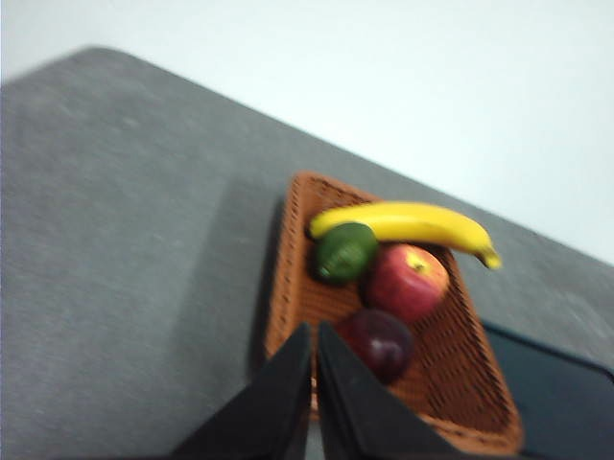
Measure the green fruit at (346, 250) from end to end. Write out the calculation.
Physical size ~ 5.7 cm
Opposite edges: (346, 223), (346, 282)
Size in pixels = 282 - 223 = 59 px
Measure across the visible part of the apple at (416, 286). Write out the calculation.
Physical size ~ 6.7 cm
Opposite edges: (373, 266), (441, 299)
Size in pixels = sqrt((441 - 373)**2 + (299 - 266)**2) = 76 px
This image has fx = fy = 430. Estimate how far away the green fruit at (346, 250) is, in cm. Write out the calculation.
Depth = focal length * physical size / size in pixels = 430 * 5.7 / 59 = 41.5 cm
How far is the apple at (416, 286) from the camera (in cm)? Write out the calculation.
Depth = focal length * physical size / size in pixels = 430 * 6.7 / 76 = 37.9 cm
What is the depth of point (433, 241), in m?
0.471
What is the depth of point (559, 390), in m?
0.476
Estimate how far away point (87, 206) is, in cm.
38.3
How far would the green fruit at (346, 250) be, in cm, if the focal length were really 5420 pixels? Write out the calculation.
Depth = focal length * physical size / size in pixels = 5420 * 5.7 / 59 = 523.6 cm
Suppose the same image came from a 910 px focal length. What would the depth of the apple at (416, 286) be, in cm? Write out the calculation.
Depth = focal length * physical size / size in pixels = 910 * 6.7 / 76 = 80.2 cm
